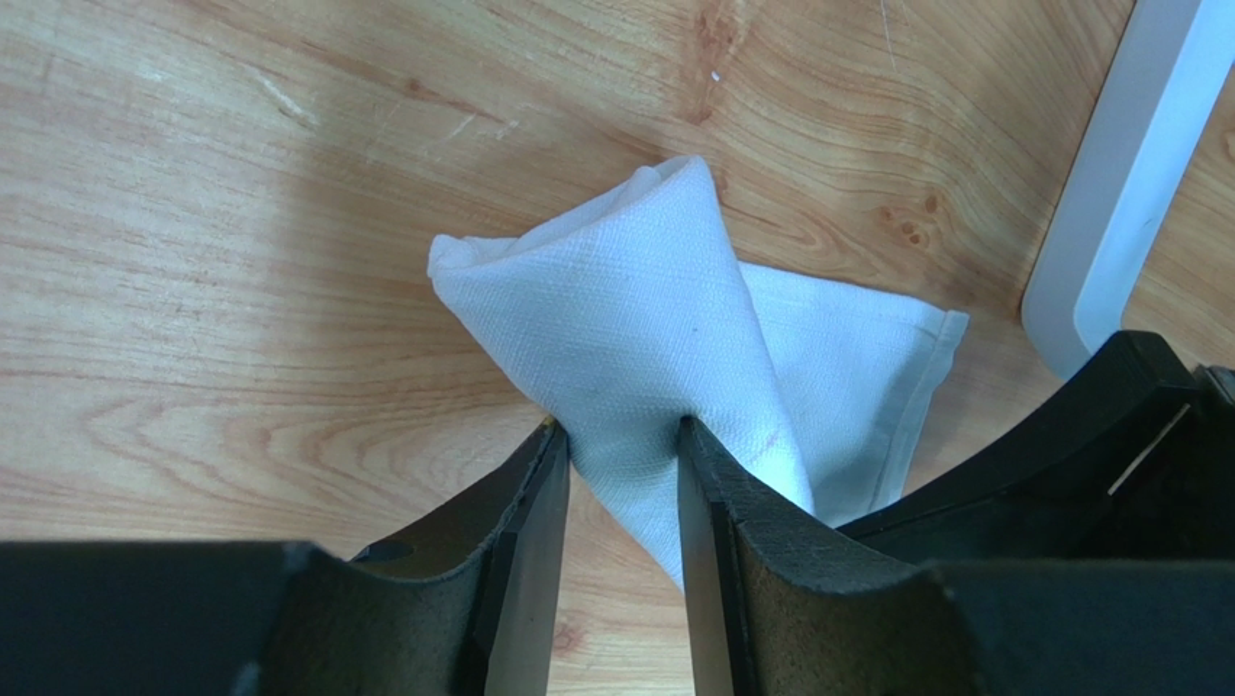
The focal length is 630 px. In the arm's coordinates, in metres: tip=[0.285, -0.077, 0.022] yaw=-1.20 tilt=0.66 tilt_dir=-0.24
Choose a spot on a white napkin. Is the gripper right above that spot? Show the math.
White napkin: at (645, 332)
Spot straight below the gripper: (622, 430)
Gap right in the picture: about 0.002 m
Gap up in the picture: about 0.027 m
Picture right, in the arm's axes = (cos(yaw), sin(yaw)) = (cos(-1.20), sin(-1.20)) = (0.362, -0.932)
Picture up, in the arm's axes = (-sin(yaw), cos(yaw)) = (0.932, 0.362)
Move = gap right * picture right + gap up * picture up = 0.002 * (0.362, -0.932) + 0.027 * (0.932, 0.362) = (0.026, 0.008) m
Goal = tip + move = (0.285, -0.077) + (0.026, 0.008) = (0.311, -0.069) m
Length of the move = sqrt(0.026^2 + 0.008^2) = 0.027 m
Lined up (within 0.02 m)? 0.027 >= 0.02, so no
